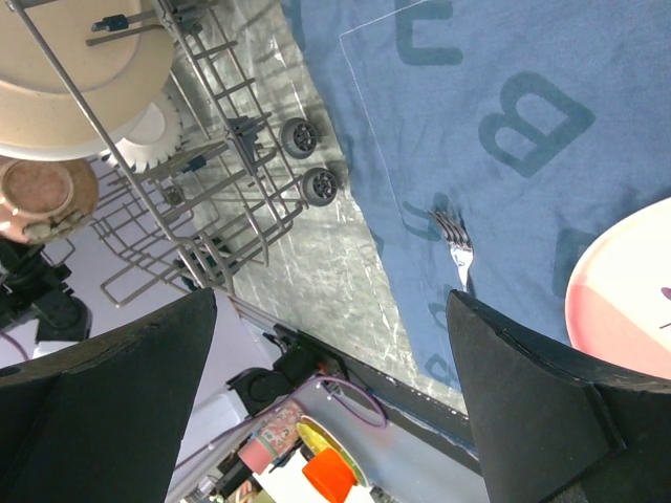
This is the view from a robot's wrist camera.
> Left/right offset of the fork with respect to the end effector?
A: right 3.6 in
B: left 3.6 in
A
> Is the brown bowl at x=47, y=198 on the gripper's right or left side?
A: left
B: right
A
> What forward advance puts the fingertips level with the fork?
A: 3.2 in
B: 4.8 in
B
